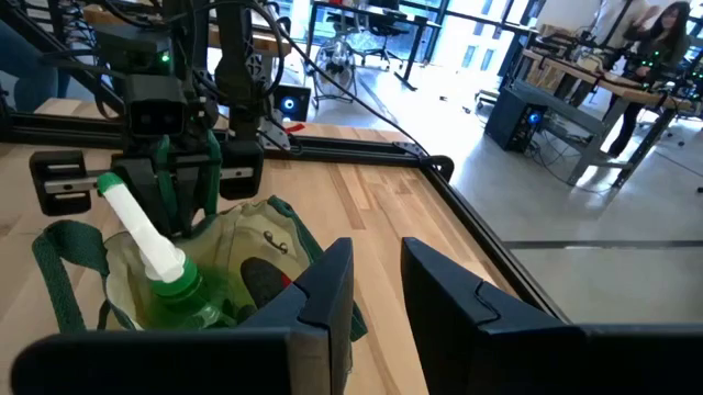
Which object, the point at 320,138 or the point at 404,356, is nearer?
the point at 404,356

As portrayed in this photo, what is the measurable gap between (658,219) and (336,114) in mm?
2706

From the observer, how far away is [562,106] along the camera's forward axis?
2.875 metres

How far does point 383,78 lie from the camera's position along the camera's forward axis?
438.8cm

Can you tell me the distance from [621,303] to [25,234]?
2.378m

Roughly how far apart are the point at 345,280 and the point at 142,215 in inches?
7.79

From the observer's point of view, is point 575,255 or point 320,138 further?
point 575,255

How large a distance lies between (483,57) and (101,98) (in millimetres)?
4838

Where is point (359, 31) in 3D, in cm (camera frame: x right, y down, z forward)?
(10.5, -174.6, 378.4)

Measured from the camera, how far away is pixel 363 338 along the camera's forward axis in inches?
15.36

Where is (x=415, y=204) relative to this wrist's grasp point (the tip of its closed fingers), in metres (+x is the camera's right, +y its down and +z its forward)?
(0.107, -0.003, 0.532)

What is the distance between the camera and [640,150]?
3.080 m

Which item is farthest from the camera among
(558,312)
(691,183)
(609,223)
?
(691,183)

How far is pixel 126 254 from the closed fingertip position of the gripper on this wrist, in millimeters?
201

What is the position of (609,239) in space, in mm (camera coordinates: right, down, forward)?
(1751, 297, 2394)

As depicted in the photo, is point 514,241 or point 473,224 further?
point 514,241

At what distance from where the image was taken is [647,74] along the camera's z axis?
9.054 ft

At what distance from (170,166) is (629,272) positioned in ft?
8.596

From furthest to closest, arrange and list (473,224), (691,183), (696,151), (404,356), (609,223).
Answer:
(696,151) → (691,183) → (609,223) → (473,224) → (404,356)

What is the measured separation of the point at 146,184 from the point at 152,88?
0.083 meters

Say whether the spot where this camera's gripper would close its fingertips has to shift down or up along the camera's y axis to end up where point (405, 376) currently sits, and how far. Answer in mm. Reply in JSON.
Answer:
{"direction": "down", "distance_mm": 166}

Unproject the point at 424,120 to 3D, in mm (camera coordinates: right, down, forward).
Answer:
(734, -745, 3522)

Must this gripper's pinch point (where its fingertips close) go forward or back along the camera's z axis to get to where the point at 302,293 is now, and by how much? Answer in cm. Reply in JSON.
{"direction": "back", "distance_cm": 3.8}

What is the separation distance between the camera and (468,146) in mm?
3202

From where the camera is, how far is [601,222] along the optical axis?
2.579 meters

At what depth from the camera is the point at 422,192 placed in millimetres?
680

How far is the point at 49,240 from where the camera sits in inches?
8.57
